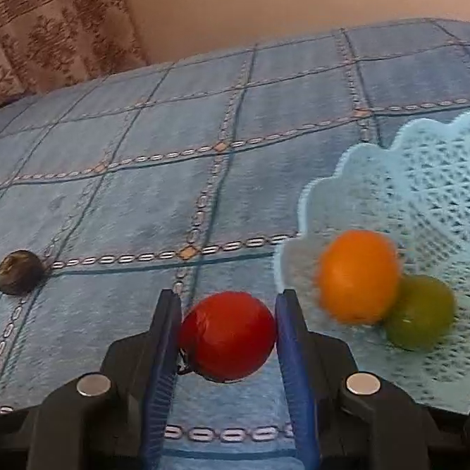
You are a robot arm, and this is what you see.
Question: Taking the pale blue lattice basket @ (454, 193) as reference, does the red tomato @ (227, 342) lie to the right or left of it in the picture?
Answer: left

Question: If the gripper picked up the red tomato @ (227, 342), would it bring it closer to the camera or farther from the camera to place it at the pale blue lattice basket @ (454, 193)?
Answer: farther

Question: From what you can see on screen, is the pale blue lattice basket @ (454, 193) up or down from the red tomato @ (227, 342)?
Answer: up

